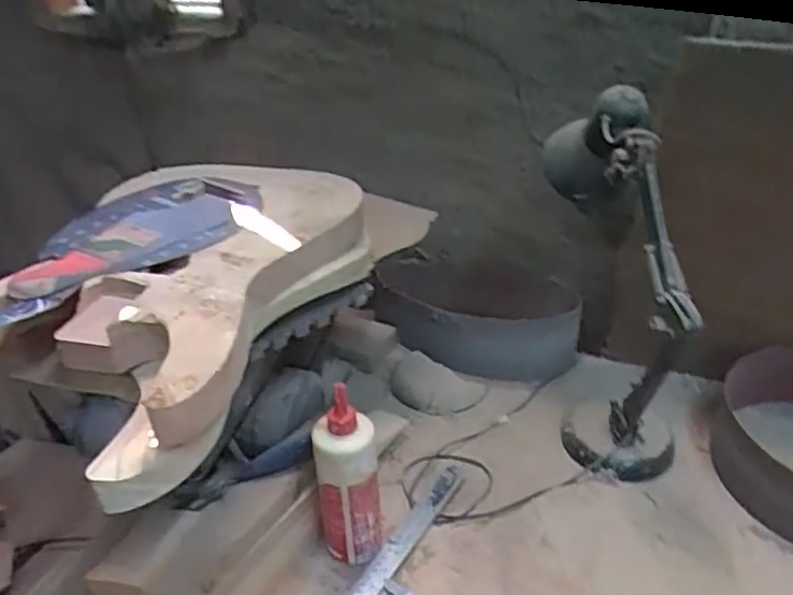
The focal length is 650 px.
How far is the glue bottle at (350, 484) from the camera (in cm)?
70.9
